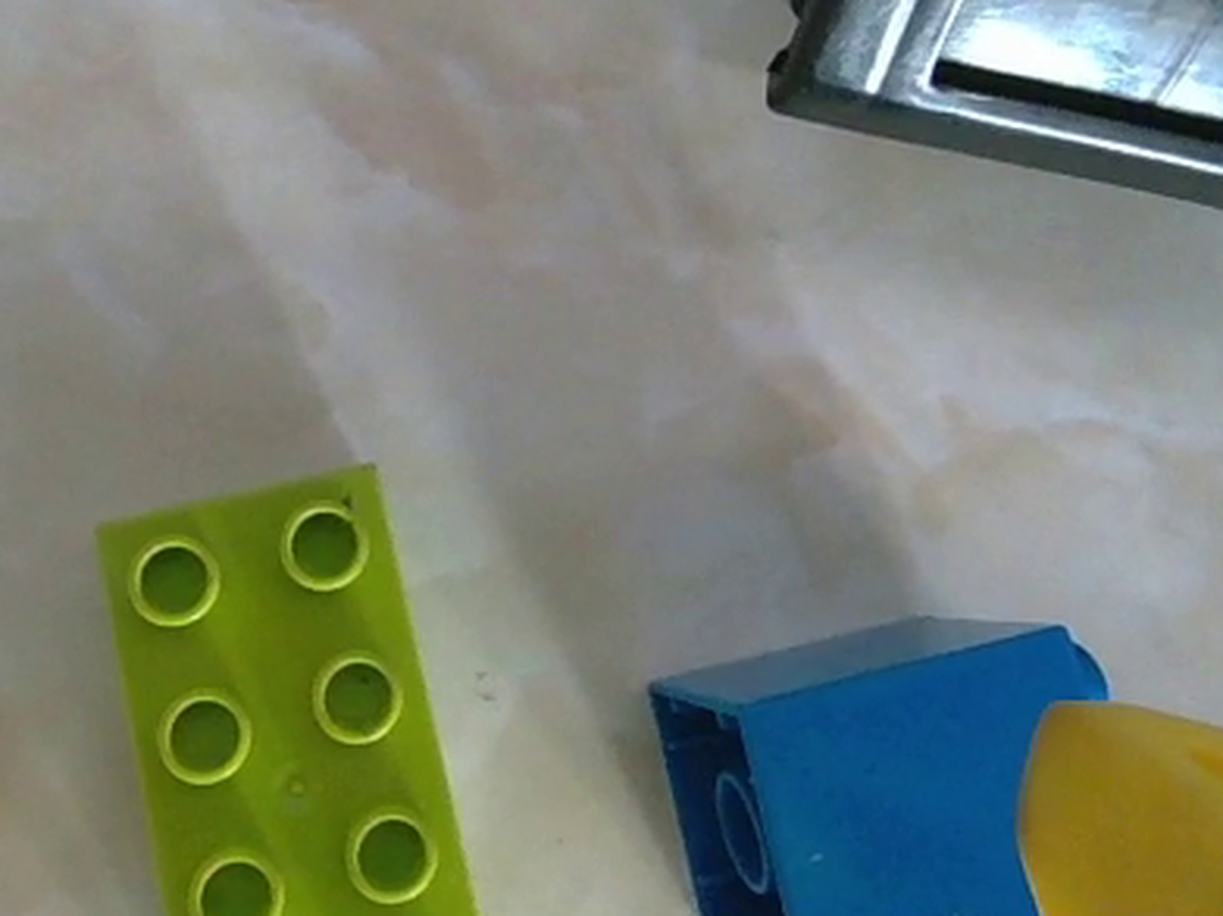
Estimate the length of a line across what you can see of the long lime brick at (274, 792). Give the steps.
True size ~ 3.0 cm
Opposite edges: (150, 821), (442, 754)
Apparent size = sqrt((442 - 150)**2 + (821 - 754)**2) = 300 px
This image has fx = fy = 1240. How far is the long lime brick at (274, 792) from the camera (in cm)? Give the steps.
Depth = focal length * true size / apparent size = 1240 * 3.0 / 300 = 12.4 cm
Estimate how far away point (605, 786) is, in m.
0.151
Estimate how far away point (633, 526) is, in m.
0.159
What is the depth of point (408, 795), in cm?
12.7
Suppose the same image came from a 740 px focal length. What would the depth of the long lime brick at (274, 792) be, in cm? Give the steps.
Depth = focal length * true size / apparent size = 740 * 3.0 / 300 = 7.4 cm
